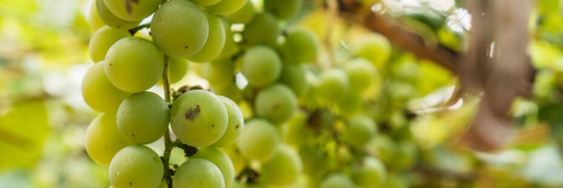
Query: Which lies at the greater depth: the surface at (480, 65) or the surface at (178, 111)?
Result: The surface at (480, 65)
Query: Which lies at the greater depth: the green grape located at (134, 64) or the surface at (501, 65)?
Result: The surface at (501, 65)
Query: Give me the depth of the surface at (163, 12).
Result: 221 millimetres
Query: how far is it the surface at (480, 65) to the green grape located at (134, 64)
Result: 118 millimetres
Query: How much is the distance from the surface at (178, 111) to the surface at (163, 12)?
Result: 28 millimetres
